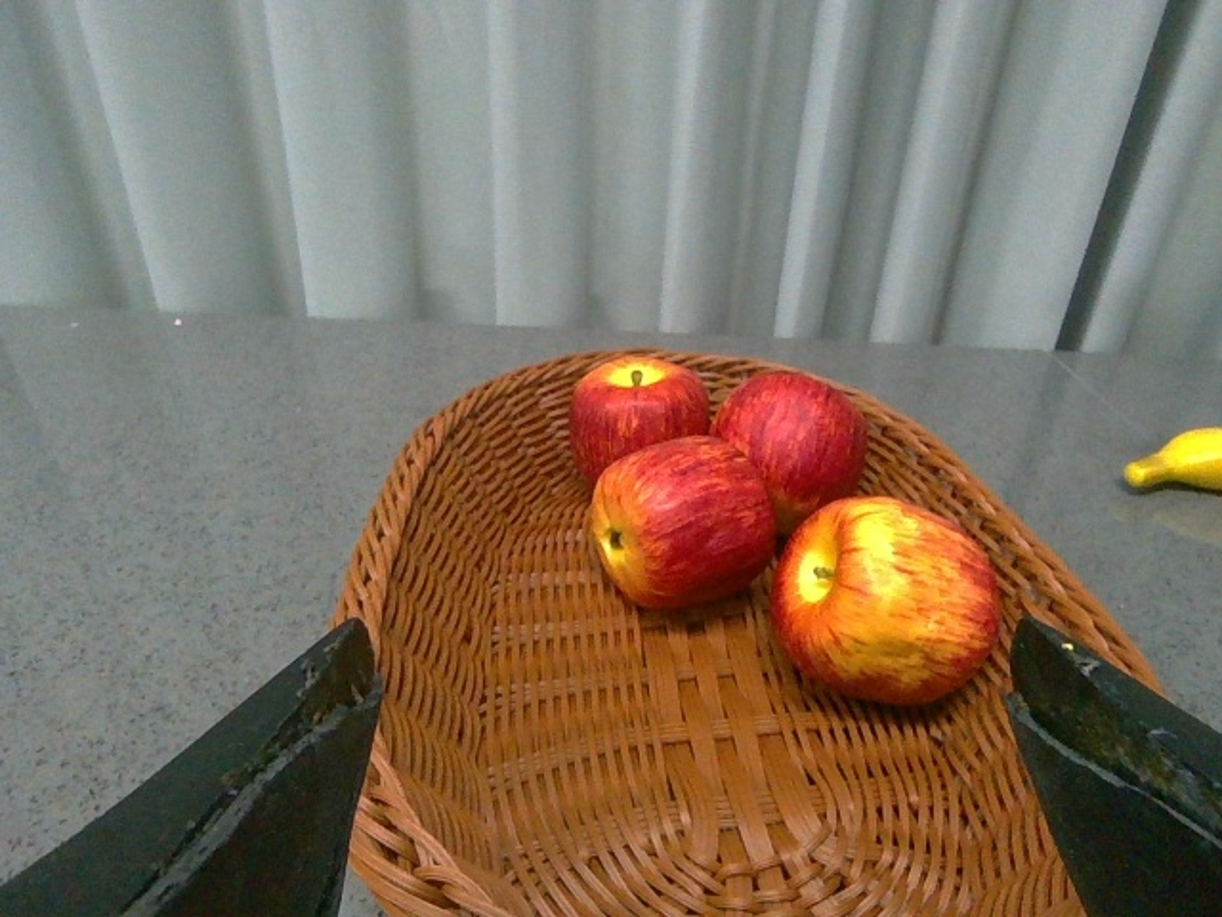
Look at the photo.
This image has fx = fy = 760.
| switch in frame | No |
| apples (x, y) | 682,518 |
